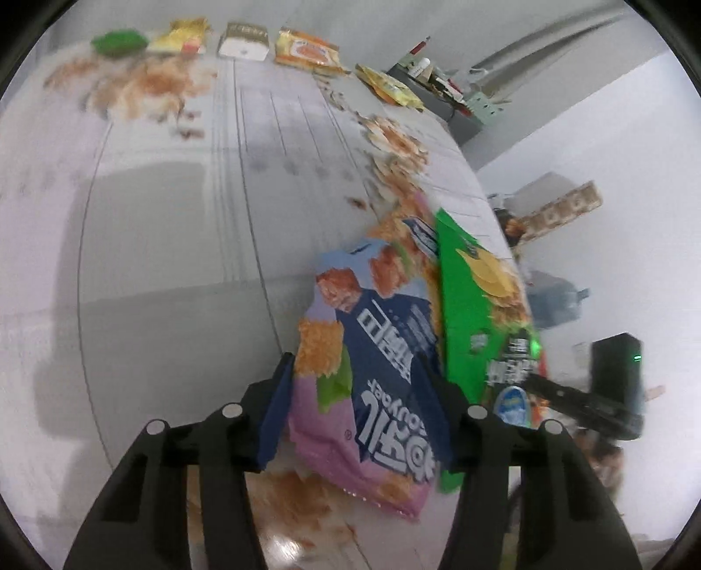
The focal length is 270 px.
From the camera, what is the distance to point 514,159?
1.159 m

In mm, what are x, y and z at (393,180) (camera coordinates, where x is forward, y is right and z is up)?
(240, 41, 109)

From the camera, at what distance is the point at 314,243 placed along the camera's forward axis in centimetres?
16.5

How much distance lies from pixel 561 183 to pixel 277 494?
2056 millimetres

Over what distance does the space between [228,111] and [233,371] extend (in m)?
0.195

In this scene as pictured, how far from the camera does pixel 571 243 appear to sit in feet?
4.149

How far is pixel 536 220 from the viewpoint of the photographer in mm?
1321

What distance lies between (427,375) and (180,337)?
11.0 cm

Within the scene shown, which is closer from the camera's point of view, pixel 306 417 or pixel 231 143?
pixel 306 417

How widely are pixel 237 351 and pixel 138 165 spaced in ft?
0.434

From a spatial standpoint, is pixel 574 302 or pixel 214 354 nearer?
pixel 214 354

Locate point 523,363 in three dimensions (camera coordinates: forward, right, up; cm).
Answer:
(19.7, 15.2, -6.0)

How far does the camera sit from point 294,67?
0.235 metres

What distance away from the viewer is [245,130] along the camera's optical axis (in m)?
0.167

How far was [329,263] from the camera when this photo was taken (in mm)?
150

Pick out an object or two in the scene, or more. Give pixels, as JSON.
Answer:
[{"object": "blue-and-purple snack bag", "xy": [372, 364]}]

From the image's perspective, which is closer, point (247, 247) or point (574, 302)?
point (247, 247)

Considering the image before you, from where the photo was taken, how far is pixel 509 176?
1341mm
